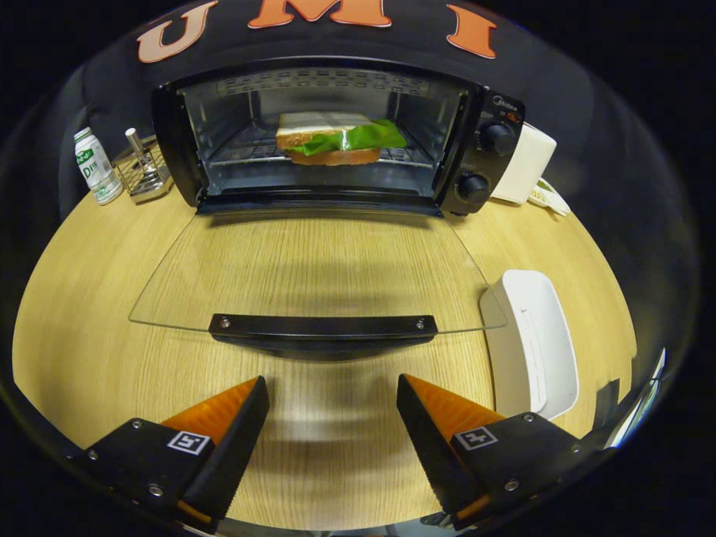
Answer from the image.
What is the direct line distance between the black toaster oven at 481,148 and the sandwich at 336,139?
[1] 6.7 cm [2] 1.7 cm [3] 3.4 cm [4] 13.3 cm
4
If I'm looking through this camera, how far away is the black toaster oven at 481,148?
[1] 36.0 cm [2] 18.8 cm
2
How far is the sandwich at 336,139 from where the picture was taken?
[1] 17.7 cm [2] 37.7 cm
1
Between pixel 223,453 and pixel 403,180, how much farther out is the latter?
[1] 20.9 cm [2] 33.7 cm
1
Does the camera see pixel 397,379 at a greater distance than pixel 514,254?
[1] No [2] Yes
1
